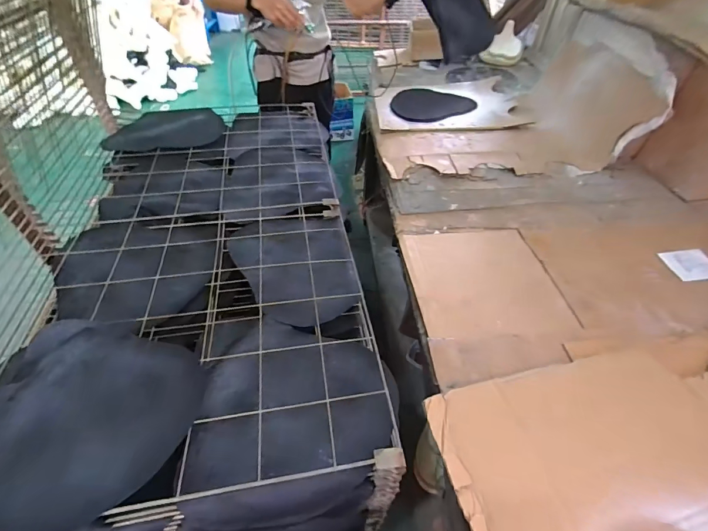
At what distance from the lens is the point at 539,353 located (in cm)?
76.1

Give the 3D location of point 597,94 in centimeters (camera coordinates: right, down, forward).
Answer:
(96.9, -68.1, 141.7)

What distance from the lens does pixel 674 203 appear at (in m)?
1.150

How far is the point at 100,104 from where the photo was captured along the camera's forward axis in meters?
1.189

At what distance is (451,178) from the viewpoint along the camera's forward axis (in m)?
1.221

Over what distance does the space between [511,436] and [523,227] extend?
0.660 meters

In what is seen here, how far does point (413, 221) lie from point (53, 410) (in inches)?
35.72

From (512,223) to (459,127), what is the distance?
56.5 cm

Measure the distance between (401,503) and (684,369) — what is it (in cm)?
83.2

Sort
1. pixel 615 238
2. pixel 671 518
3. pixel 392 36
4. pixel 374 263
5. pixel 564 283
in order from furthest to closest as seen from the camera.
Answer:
1. pixel 392 36
2. pixel 374 263
3. pixel 615 238
4. pixel 564 283
5. pixel 671 518

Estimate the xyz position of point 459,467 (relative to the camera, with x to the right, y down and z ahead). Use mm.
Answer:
(174, 333, 587)

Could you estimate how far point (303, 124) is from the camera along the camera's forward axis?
1229 mm

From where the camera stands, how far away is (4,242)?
715 mm

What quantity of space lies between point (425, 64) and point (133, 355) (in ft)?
6.660

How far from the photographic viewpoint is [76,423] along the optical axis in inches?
19.49

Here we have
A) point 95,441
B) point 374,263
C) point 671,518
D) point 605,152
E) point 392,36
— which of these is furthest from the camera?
point 392,36

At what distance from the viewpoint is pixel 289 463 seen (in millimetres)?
488

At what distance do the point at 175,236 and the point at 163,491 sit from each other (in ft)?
1.812

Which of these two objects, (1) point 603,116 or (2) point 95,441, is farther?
(1) point 603,116

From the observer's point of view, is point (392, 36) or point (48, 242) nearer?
point (48, 242)

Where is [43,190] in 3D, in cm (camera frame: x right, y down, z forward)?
(-73.0, -17.6, 83.7)

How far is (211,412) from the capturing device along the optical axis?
0.539 metres

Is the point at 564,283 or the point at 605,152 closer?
the point at 564,283
